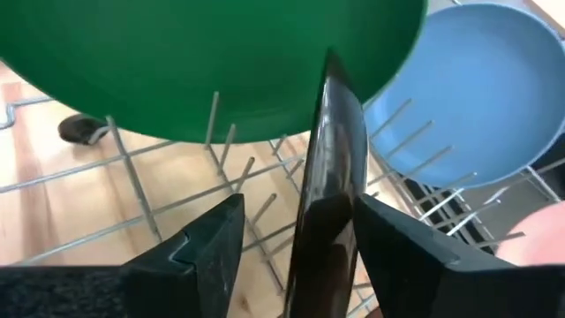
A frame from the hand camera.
to point at the plate at (x=327, y=191) how must the gripper move in left right and up down
(Unit: centimeters)
0.5 cm to the right and 1.1 cm up.
